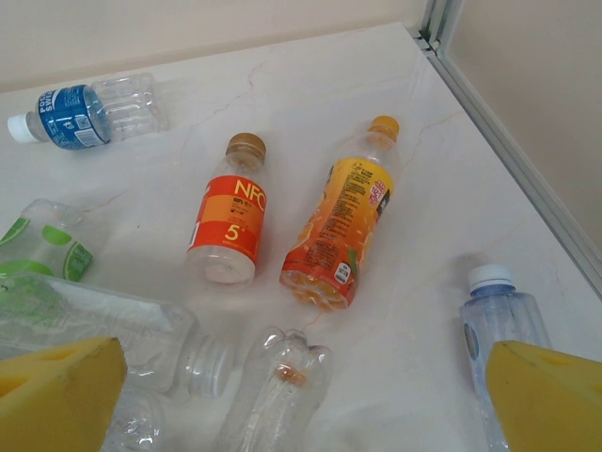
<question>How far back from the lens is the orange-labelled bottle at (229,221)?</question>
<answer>30.1 centimetres from the camera.</answer>
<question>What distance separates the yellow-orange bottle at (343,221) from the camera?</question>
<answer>Its depth is about 30.0 centimetres.</answer>
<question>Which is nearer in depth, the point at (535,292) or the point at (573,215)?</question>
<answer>That would be the point at (535,292).</answer>
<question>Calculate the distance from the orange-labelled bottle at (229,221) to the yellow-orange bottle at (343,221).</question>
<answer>I'd say 9.2 centimetres.</answer>
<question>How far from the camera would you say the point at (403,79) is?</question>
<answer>48.1 centimetres, roughly.</answer>
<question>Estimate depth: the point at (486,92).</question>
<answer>51.3 centimetres from the camera.</answer>
